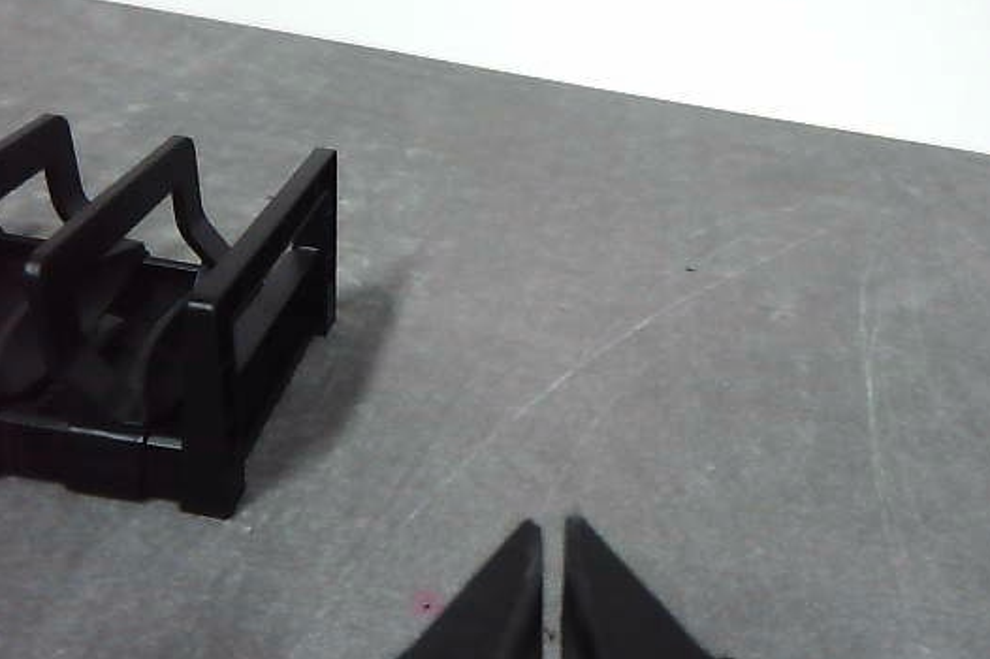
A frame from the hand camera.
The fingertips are 11.7 centimeters off the table.
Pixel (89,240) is 7.2 centimeters above the table.
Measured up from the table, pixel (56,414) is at 2.2 centimeters.
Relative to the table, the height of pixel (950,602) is 0.0 centimeters.
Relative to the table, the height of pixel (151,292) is 1.5 centimeters.
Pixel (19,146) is 7.4 centimeters above the table.
